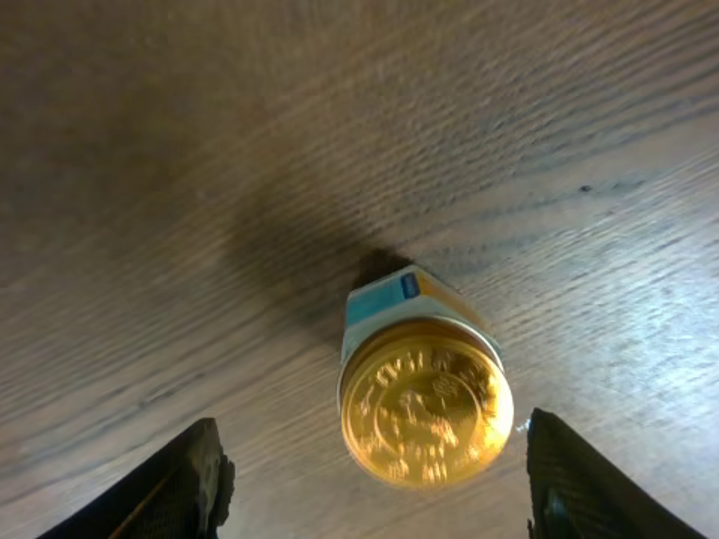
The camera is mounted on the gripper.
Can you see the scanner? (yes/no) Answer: no
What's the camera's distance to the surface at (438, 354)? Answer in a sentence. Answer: The surface at (438, 354) appears at a camera distance of 103 millimetres.
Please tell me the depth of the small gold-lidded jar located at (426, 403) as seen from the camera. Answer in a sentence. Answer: The small gold-lidded jar located at (426, 403) has a depth from the camera of 105 millimetres.
